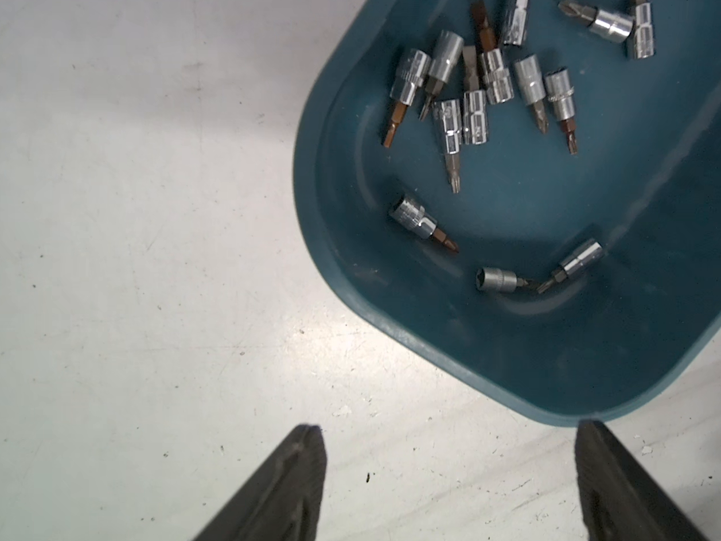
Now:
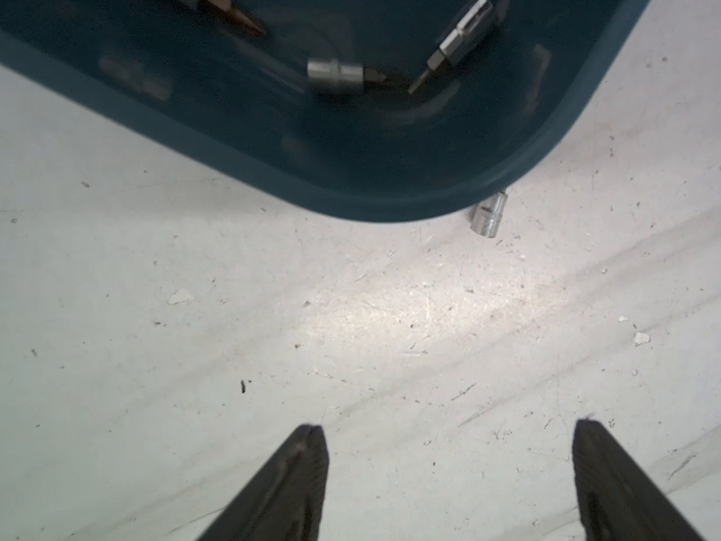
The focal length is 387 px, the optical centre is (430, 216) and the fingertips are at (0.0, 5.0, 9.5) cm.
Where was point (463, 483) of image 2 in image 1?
out of view
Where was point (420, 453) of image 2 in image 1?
[480, 530]
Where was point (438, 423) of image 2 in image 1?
[499, 507]
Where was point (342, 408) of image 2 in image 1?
[434, 495]
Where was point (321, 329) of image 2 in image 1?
[434, 437]
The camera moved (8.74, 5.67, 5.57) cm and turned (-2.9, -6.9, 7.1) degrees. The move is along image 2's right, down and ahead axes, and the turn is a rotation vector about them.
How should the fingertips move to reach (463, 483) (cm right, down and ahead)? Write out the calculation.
In image 1: out of view, so can't triangulate
Depth by eye ≈ 19.9 cm
Right of the camera ≈ 1.6 cm
Down from the camera ≈ 12.9 cm
From the fingertips = (right, down, depth) - fingertips = (1.6, 12.9, 19.9) - (0.0, 5.0, 9.5) = (1.6, 7.9, 10.4) cm
Between the fingers? no
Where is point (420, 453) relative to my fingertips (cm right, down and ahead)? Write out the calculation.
In image 1: (480, 530)
Lens distortion: small
Without the rotation = (480, 530) rotated by (2.9, 6.9, -7.1) degrees = (563, 496)
Disparity in x = 563 - 420 = 143 px
Pixels from centre = 563 - 430 = 133 px
Depth = (focal length * move right - pixels from centre * move ahead) / disparity = (387 * 8.74 - 133 * 5.57) / 143 = (3382.38 - 740.81) / 143 = 2641.57 / 143 = 18.5 cm
Right of the camera ≈ -0.5 cm
Down from the camera ≈ 10.6 cm
From the fingertips = (right, down, depth) - fingertips = (-0.5, 10.6, 18.5) - (0.0, 5.0, 9.5) = (-0.5, 5.6, 9.0) cm
Between the fingers? no
